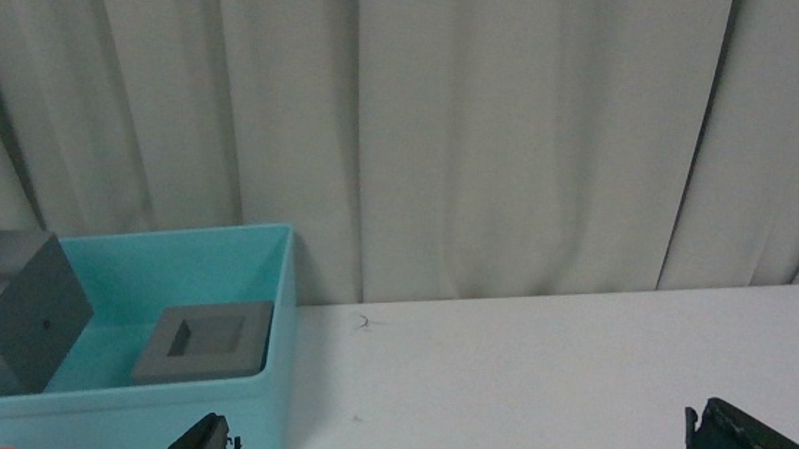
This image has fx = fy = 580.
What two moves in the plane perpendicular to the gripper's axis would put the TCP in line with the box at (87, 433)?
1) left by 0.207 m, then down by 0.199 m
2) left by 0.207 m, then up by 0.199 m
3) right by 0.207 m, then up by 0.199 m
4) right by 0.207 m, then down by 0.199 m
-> 1
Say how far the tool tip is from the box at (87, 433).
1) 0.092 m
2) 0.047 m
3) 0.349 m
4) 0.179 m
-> 3
